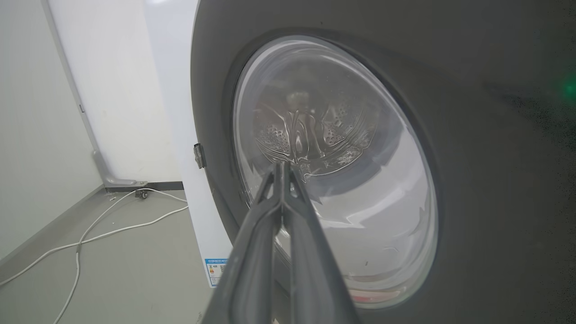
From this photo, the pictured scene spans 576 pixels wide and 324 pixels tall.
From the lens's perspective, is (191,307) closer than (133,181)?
Yes

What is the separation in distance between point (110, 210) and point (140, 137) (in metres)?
0.385

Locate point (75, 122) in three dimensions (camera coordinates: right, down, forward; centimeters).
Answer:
(-95.4, -14.6, 95.6)

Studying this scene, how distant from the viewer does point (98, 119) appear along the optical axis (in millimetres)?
1001

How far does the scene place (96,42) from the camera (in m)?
0.862

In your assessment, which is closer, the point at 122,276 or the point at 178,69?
the point at 178,69

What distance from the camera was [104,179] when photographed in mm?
1111

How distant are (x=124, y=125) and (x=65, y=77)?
0.966 feet

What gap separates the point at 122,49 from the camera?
87.6 cm

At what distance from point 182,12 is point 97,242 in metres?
0.965

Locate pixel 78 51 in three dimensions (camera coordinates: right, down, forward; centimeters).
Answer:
(-86.9, -43.2, 87.3)

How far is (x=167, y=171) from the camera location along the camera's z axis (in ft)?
3.683

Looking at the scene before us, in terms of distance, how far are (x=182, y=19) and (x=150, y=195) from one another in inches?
41.07

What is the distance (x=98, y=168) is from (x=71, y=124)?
249 mm

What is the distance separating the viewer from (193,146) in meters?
0.440

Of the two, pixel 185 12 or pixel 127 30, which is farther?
pixel 127 30

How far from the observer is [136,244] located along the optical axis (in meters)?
0.833

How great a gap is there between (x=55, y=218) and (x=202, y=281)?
0.738m

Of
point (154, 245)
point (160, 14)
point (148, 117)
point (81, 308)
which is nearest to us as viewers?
point (160, 14)

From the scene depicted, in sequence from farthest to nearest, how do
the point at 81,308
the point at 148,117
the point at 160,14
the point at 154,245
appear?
the point at 148,117
the point at 154,245
the point at 81,308
the point at 160,14

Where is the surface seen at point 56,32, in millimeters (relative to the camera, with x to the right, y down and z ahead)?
(-939, -500, 837)

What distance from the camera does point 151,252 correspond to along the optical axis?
31.36 inches

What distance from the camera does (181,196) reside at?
3.639 feet
